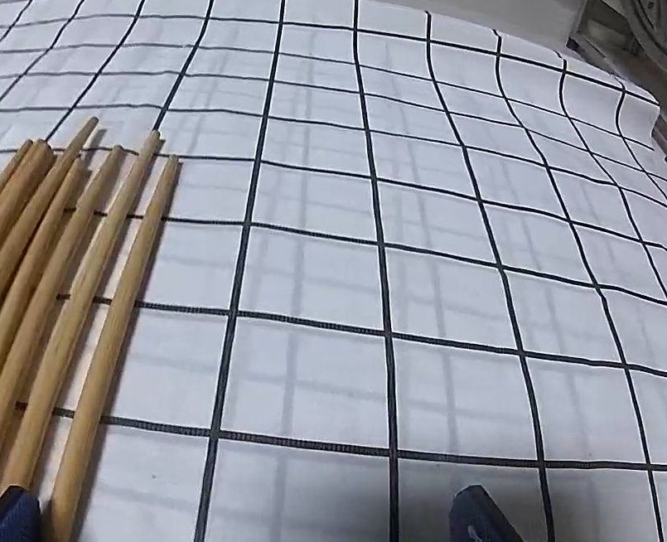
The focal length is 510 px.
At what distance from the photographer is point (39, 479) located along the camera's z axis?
0.102 meters

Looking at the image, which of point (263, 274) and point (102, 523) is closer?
point (102, 523)

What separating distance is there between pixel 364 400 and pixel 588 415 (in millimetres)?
78

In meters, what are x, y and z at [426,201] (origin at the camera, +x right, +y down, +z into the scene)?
(0.038, -0.028, 0.203)

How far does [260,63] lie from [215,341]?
18.8 centimetres

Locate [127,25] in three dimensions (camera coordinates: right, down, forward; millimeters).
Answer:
(-123, -165, 284)

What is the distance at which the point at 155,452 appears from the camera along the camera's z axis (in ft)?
0.375

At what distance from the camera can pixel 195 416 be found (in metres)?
0.123

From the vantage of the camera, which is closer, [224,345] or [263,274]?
[224,345]

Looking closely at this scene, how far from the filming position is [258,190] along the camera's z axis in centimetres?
18.9

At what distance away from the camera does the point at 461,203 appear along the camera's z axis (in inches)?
8.19

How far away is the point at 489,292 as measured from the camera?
0.577ft

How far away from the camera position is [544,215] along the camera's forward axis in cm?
21.6

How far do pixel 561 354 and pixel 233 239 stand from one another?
0.119 m

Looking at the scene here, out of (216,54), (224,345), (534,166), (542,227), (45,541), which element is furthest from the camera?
(216,54)

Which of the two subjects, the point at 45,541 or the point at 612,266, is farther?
the point at 612,266

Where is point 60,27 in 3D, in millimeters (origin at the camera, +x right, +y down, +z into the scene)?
(-168, -171, 276)

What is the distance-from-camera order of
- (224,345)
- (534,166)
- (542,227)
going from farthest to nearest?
(534,166) → (542,227) → (224,345)

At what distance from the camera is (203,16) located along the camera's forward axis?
0.973ft

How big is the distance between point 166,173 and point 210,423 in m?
0.103

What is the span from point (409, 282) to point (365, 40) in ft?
0.660

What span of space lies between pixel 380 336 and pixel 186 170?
0.100 metres

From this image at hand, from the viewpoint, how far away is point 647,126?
1.023ft
